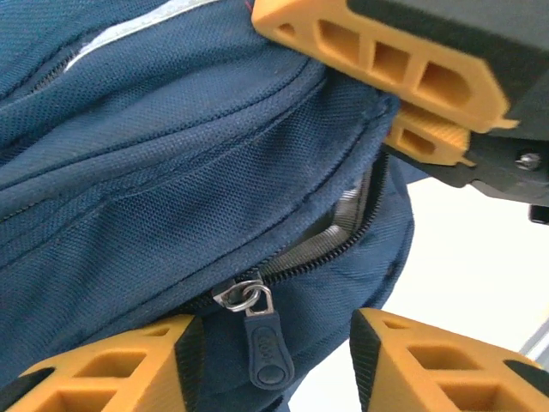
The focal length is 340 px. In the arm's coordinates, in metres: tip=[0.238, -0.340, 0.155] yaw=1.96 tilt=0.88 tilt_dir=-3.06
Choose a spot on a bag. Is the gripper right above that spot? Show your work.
Bag: at (184, 156)
Where the gripper would land: (273, 325)
Gap right in the image: about -0.031 m
Gap up in the image: about 0.033 m
Image right, in the arm's axes = (cos(yaw), sin(yaw)) = (cos(1.96), sin(1.96)) = (-0.379, 0.925)
Image up, in the arm's axes = (-sin(yaw), cos(yaw)) = (-0.925, -0.379)
Move = gap right * image right + gap up * image up = -0.031 * (-0.379, 0.925) + 0.033 * (-0.925, -0.379) = (-0.019, -0.041) m
Target = tip + move = (0.238, -0.340) + (-0.019, -0.041) = (0.219, -0.381) m
Length of the move = sqrt((-0.019)^2 + (-0.041)^2) = 0.045 m
Lined up (within 0.02 m)? 0.045 >= 0.02, so no
